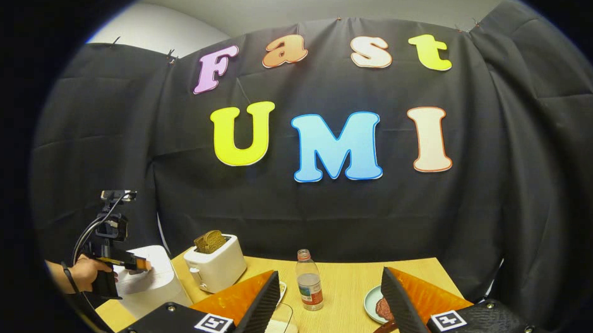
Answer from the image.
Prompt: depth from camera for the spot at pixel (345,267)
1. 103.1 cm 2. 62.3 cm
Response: 2

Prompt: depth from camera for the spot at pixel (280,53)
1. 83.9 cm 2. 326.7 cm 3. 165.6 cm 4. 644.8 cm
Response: 1

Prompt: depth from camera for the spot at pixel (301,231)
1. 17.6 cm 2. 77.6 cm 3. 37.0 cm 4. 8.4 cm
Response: 2

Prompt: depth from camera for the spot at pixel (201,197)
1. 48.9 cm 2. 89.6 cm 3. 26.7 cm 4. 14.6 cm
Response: 2

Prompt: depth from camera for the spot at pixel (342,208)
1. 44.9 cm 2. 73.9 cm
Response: 2

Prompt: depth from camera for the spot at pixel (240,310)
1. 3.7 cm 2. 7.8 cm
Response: 2

